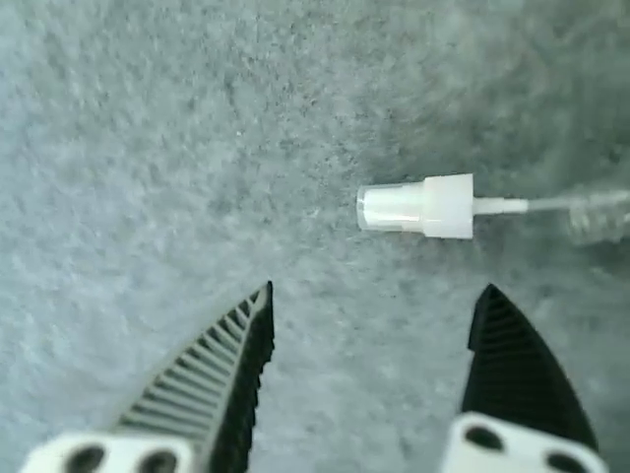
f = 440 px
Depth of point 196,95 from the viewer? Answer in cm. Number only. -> 18.3
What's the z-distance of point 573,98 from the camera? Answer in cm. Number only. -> 15.2
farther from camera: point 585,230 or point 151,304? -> point 151,304
